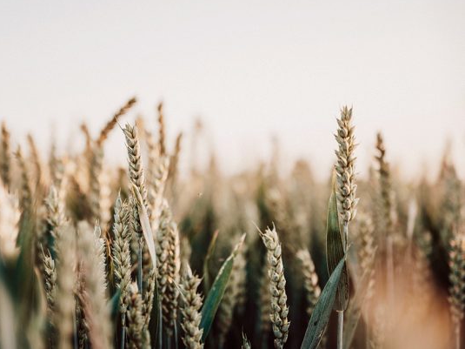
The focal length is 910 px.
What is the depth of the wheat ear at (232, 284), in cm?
89.5
